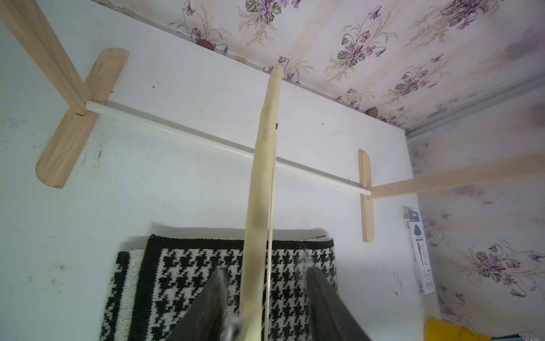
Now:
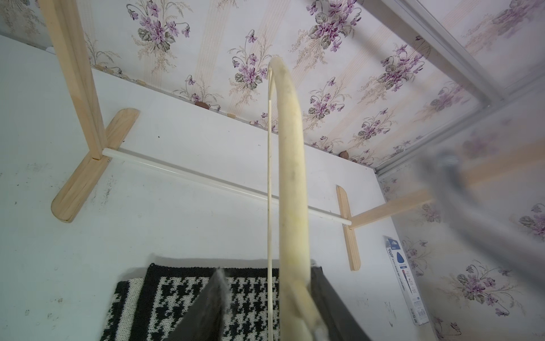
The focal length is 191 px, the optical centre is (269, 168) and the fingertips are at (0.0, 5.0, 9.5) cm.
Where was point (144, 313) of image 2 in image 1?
[146, 284]
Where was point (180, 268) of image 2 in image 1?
[182, 240]
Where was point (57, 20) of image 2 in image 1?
out of view
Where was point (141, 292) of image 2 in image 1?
[142, 264]
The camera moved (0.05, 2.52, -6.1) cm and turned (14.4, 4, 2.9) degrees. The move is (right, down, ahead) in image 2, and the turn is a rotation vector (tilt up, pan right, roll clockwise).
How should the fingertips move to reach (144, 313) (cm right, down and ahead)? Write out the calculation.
In image 1: (146, 284)
Lens distortion: small
With the camera's turn undone = (146, 284) rotated by (-14.4, -4, -2.9) degrees = (103, 383)
Disparity in y = 383 - 313 = 70 px
Pixels from centre = 383 - 168 = 215 px
Depth = (focal length × move down - pixels from centre × move ahead) / disparity = (191 × 2.52 - 215 × (-6.1)) / 70 = (481.32 - (-1311.5)) / 70 = 1792.82 / 70 = 25.6 cm
Right of the camera ≈ -16.8 cm
Down from the camera ≈ 18.2 cm
From the fingertips = (right, down, depth) - fingertips = (-16.8, 18.2, 25.6) - (0.0, 5.0, 9.5) = (-16.8, 13.2, 16.1) cm
Between the fingers? no
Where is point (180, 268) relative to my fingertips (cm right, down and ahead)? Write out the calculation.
In image 1: (182, 240)
Lens distortion: small
With the camera's turn undone = (182, 240) rotated by (-14.4, -4, -2.9) degrees = (156, 312)
Disparity in y = 312 - 268 = 44 px
Pixels from centre = 312 - 168 = 144 px
Depth = (focal length × move down - pixels from centre × move ahead) / disparity = (191 × 2.52 - 144 × (-6.1)) / 44 = (481.32 - (-878.4)) / 44 = 1359.72 / 44 = 30.9 cm
Right of the camera ≈ -14.3 cm
Down from the camera ≈ 15.2 cm
From the fingertips = (right, down, depth) - fingertips = (-14.3, 15.2, 30.9) - (0.0, 5.0, 9.5) = (-14.3, 10.2, 21.4) cm
Between the fingers? no
